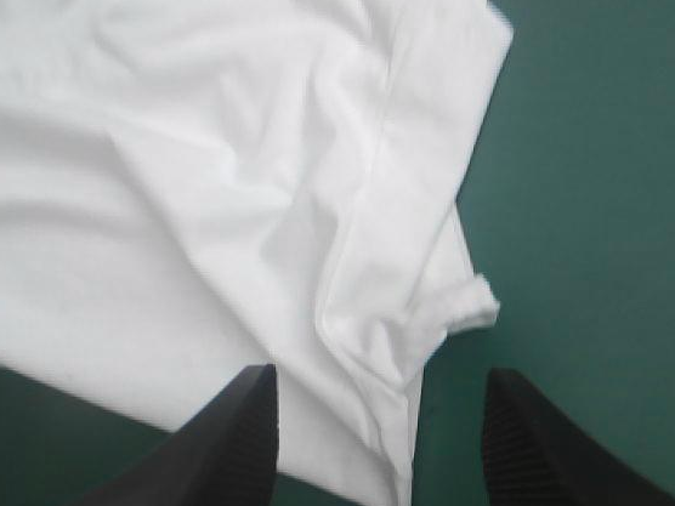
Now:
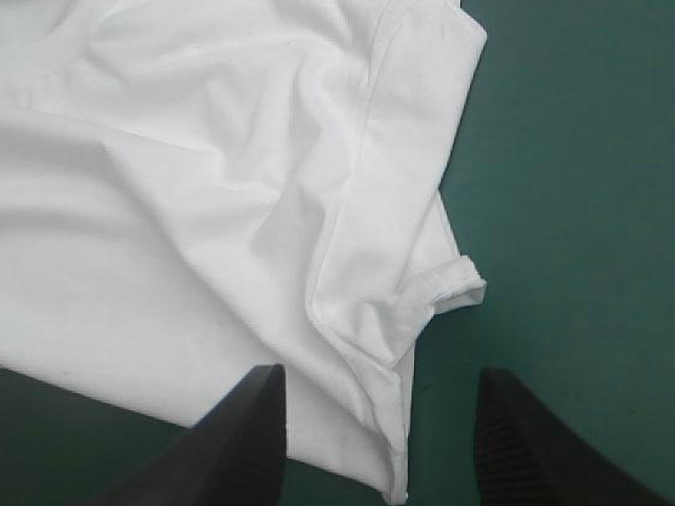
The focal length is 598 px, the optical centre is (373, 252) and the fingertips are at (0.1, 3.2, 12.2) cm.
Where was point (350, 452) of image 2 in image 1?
[354, 474]
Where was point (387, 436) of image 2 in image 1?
[393, 461]
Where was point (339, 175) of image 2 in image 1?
[353, 182]
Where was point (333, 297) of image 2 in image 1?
[343, 313]
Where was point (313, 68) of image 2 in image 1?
[330, 64]
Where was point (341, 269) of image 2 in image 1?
[353, 283]
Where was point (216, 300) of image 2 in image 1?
[224, 308]
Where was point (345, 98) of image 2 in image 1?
[362, 98]
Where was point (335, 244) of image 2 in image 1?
[347, 256]
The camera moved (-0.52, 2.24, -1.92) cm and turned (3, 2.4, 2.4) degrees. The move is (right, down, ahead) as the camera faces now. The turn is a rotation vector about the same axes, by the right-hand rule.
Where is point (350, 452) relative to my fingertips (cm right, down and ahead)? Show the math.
In image 1: (354, 474)
Lens distortion: small
With the camera's turn undone = (354, 474) rotated by (-3, -2.4, -2.4) degrees = (338, 512)
Disparity in y = 512 - 452 = 60 px
Pixels from centre = 512 - 252 = 260 px
Depth = (focal length · move down - pixels from centre · move ahead) / disparity = (598 · 2.24 - 260 · (-1.92)) / 60 = (1339.52 - (-499.2)) / 60 = 1838.72 / 60 = 30.6 cm
Right of the camera = (x - centre x) · depth / focal length = (350 - 373) · 30.6 / 598 = -1.2 cm
Down from the camera = (y - centre y) · depth / focal length = (452 - 252) · 30.6 / 598 = 10.2 cm
Offset = (right, down, depth) - fingertips = (-1.2, 10.2, 30.6) - (0.1, 3.2, 12.2) = (-1.3, 7.0, 18.4) cm
Between the fingers? no
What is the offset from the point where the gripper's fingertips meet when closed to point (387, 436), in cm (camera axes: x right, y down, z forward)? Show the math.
In image 1: (393, 461)
Lens distortion: small
With the camera's turn undone = (393, 461) rotated by (-3, -2.4, -2.4) degrees = (378, 496)
Disparity in y = 496 - 436 = 60 px
Pixels from centre = 496 - 252 = 244 px
Depth = (focal length · move down - pixels from centre · move ahead) / disparity = (598 · 2.24 - 244 · (-1.92)) / 60 = (1339.52 - (-468.48)) / 60 = 1808 / 60 = 30.1 cm
Right of the camera = (x - centre x) · depth / focal length = (387 - 373) · 30.1 / 598 = 0.7 cm
Down from the camera = (y - centre y) · depth / focal length = (436 - 252) · 30.1 / 598 = 9.3 cm
Offset = (right, down, depth) - fingertips = (0.7, 9.3, 30.1) - (0.1, 3.2, 12.2) = (0.6, 6.1, 17.9) cm
Between the fingers? no
